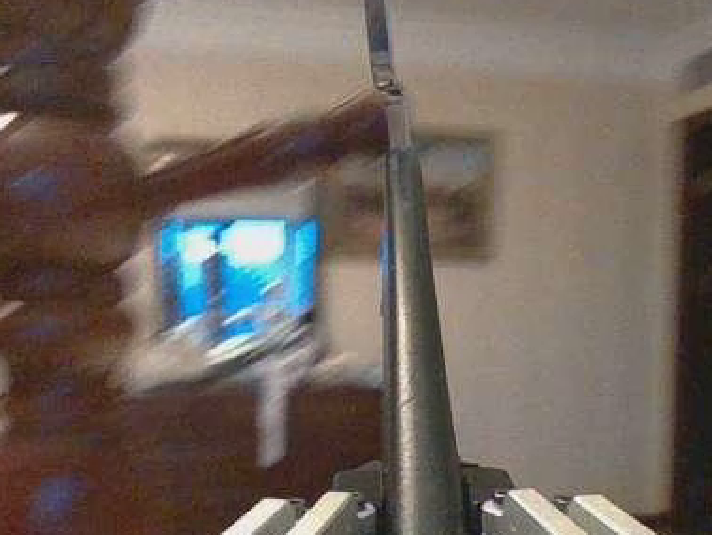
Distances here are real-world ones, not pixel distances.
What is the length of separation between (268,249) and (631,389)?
1971 mm

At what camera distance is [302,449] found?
274.7cm

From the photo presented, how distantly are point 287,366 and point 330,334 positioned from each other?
562 mm

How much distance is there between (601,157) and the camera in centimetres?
371.0

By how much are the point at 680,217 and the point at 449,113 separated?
1.225m

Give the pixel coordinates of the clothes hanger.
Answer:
(407, 345)

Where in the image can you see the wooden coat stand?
[34,287]

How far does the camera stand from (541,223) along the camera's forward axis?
11.915 ft

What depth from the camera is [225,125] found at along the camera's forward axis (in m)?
3.343

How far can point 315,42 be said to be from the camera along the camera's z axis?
11.239ft

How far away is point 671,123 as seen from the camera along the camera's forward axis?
362.3cm

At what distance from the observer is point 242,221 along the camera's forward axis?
3.276 m

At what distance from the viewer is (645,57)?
12.260ft

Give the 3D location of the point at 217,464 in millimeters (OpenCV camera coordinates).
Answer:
(-508, 725, 2702)

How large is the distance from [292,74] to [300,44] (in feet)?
0.458

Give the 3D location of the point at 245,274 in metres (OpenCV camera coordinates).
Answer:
(-0.479, 0.032, 3.266)
